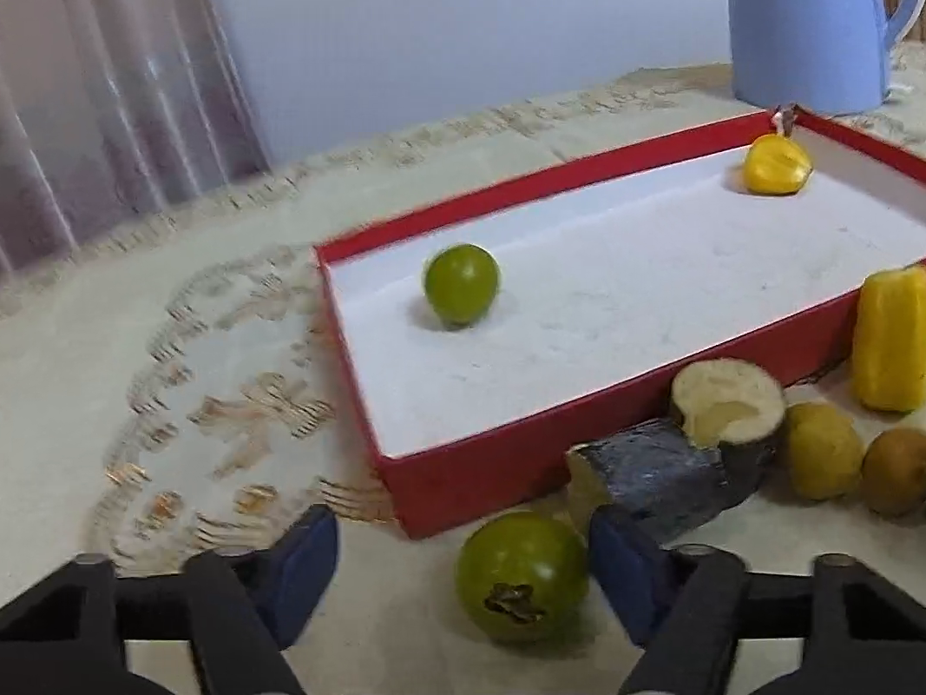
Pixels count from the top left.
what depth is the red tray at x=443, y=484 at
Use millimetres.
Close to 188mm.
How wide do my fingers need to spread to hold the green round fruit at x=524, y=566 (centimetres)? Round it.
It measures about 3cm.
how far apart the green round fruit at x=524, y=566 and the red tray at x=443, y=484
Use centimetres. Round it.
Around 4cm, point to point.
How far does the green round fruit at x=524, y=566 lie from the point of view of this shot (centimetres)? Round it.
Somewhere near 15cm.
